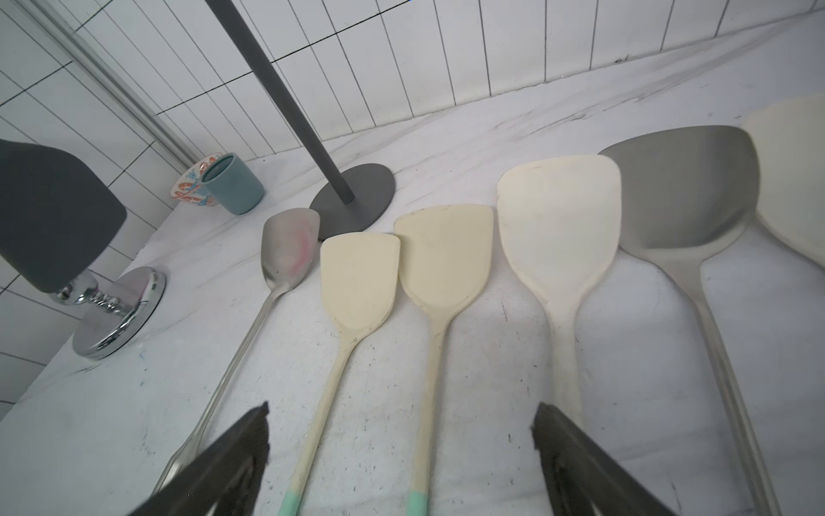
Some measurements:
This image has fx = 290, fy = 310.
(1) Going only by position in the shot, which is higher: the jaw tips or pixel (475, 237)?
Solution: pixel (475, 237)
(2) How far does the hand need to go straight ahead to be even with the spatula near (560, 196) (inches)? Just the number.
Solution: 6.9
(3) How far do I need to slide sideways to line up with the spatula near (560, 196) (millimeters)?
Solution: 131 to the right
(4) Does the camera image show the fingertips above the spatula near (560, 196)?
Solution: no
